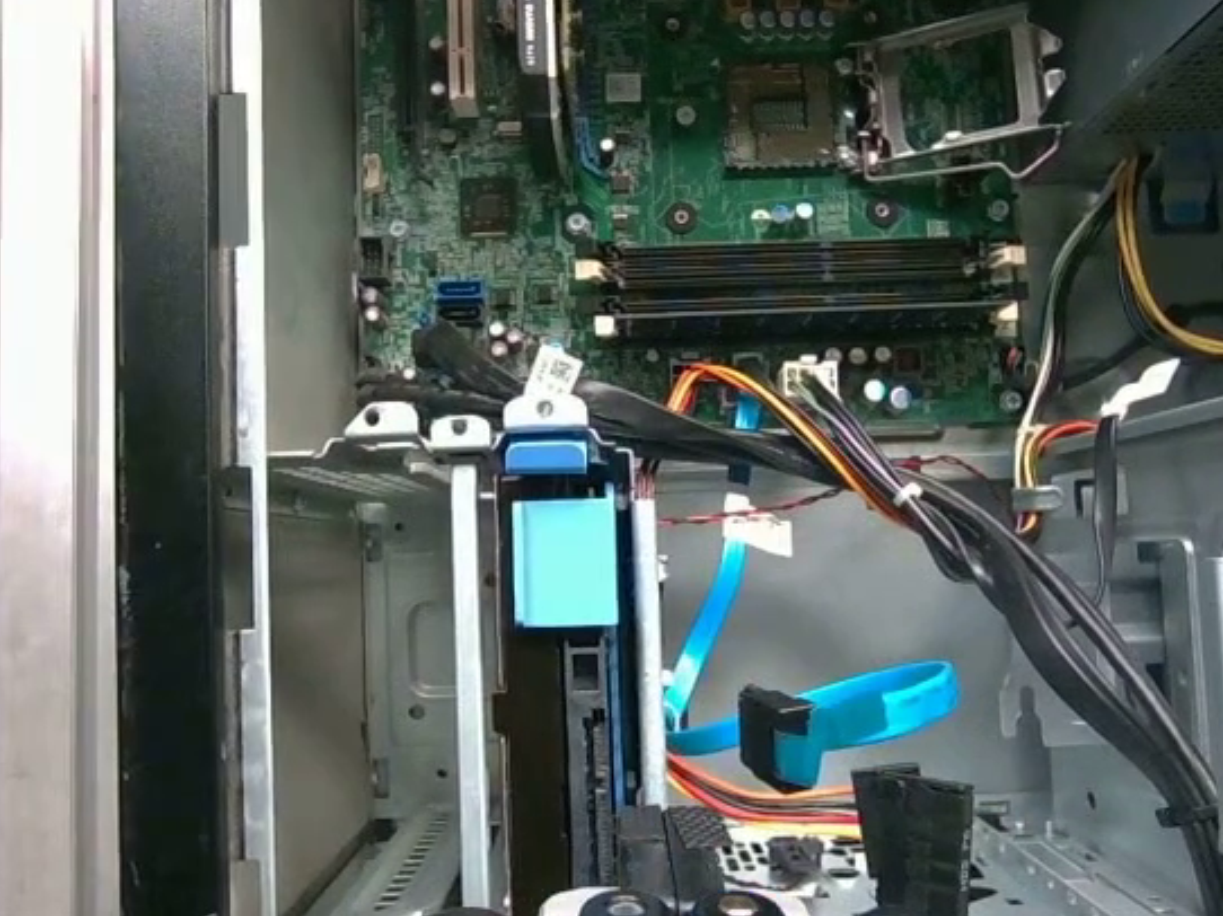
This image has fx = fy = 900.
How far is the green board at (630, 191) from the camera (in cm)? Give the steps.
Real size ≈ 24.4 cm
Edge pixels: (359, 191), (1009, 191)
Apparent size = 1009 − 359 = 650 px
Depth = focal length × real size / apparent size = 900 × 24.4 / 650 = 33.8 cm
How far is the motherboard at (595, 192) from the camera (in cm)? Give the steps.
Real size ≈ 24.8 cm
Edge pixels: (357, 192), (1014, 192)
Apparent size = 1014 − 357 = 657 px
Depth = focal length × real size / apparent size = 900 × 24.8 / 657 = 34.0 cm
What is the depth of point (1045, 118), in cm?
31.0
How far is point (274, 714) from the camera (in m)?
0.241
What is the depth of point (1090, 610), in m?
0.246
